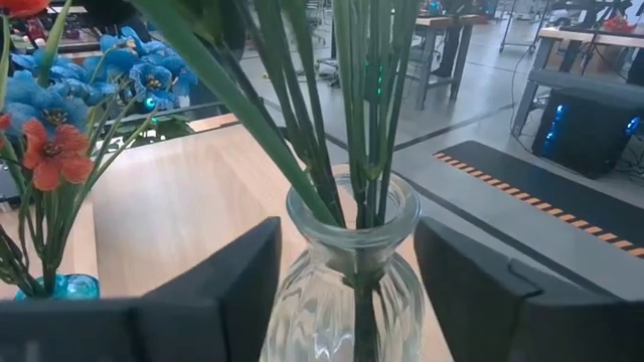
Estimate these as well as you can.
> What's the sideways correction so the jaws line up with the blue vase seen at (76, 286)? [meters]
left by 0.215 m
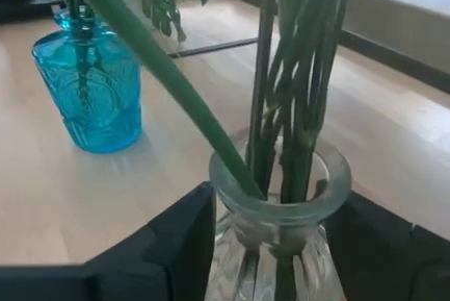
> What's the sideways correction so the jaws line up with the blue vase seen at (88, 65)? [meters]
left by 0.112 m
